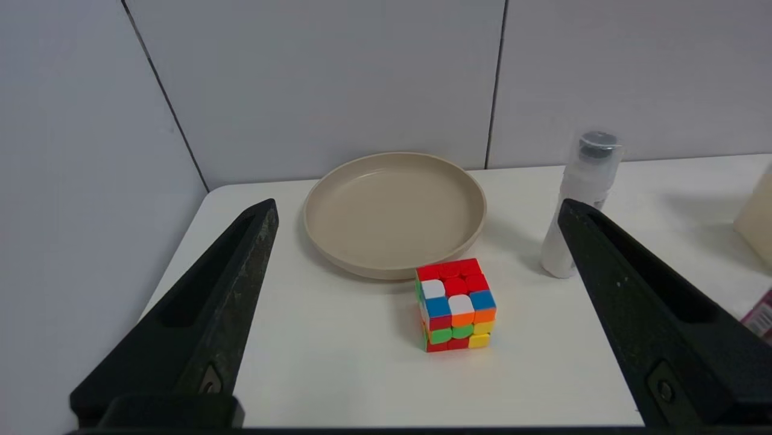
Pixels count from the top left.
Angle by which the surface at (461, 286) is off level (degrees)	1°
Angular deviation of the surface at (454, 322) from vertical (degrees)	1°
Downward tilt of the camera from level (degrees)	41°
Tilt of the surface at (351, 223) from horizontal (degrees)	2°
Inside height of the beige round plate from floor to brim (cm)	2.7 centimetres
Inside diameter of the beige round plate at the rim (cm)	20.2 centimetres
